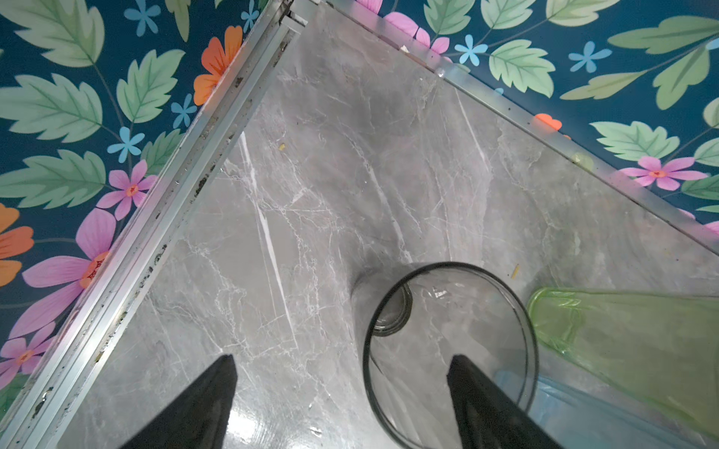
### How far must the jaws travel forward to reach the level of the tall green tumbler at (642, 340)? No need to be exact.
6 cm

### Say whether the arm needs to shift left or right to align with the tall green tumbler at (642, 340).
right

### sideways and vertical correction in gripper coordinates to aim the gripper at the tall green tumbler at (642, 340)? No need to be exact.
right by 21 cm / down by 6 cm

